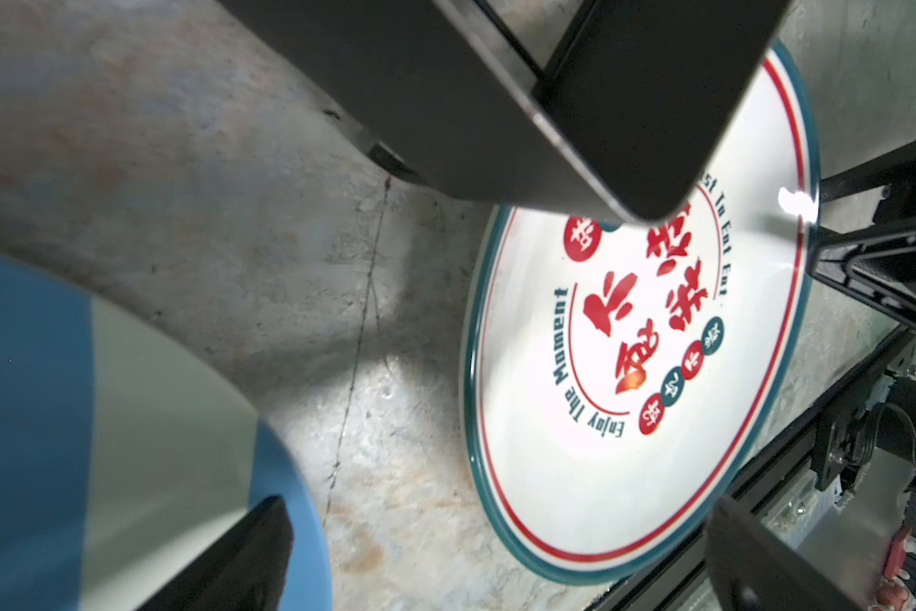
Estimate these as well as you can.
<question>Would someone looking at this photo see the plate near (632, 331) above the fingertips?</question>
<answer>yes</answer>
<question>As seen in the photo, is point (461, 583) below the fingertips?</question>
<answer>yes</answer>
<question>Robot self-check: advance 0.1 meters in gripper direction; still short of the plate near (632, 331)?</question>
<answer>no</answer>
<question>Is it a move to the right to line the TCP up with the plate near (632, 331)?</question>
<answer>yes</answer>
